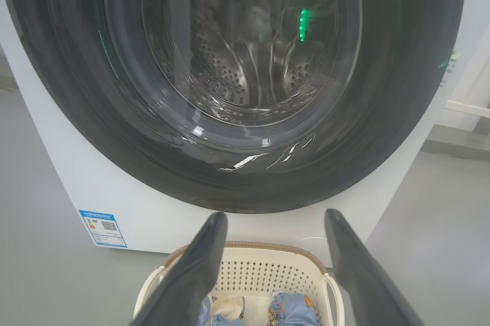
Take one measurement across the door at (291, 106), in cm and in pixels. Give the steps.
Physical size ≈ 43.6 cm
Opposite edges: (57, 106), (427, 106)
Size in pixels = 427 - 57 = 370 px
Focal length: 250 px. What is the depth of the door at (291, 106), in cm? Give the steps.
Depth = focal length · physical size / size in pixels = 250 · 43.6 / 370 = 29.5 cm
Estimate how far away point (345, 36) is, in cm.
27.4
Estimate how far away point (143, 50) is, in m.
0.301
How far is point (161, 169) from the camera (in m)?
0.349
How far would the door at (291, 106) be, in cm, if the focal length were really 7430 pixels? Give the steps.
Depth = focal length · physical size / size in pixels = 7430 · 43.6 / 370 = 875.5 cm
